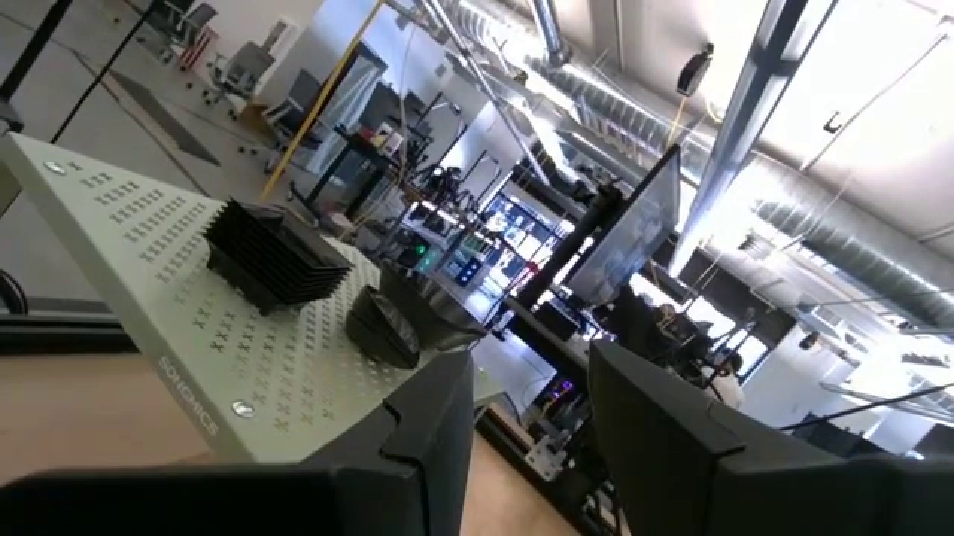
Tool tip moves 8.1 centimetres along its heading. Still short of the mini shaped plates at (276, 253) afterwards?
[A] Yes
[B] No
[A] Yes
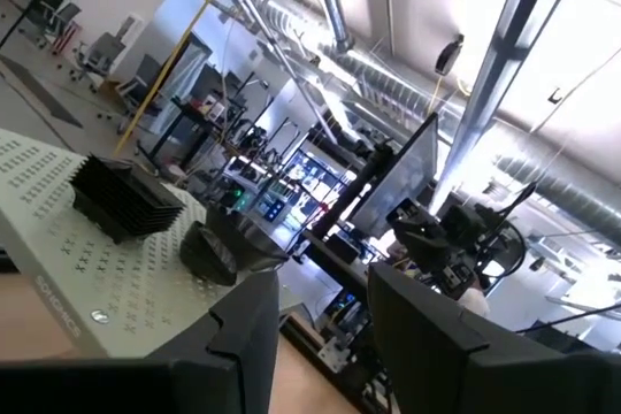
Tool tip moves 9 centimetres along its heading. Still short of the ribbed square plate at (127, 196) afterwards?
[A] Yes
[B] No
[A] Yes
